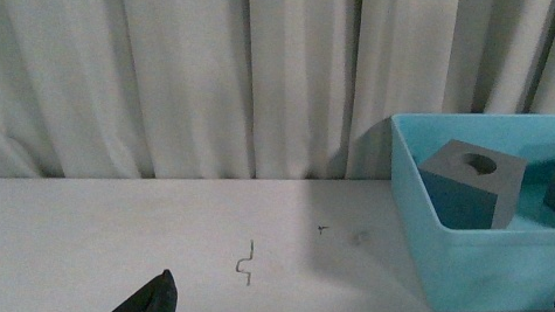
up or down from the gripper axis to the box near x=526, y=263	down
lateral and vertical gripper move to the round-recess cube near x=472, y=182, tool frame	0.152m to the right, then 0.167m down
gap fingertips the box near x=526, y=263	0.343m
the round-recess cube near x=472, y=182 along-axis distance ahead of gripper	0.328m
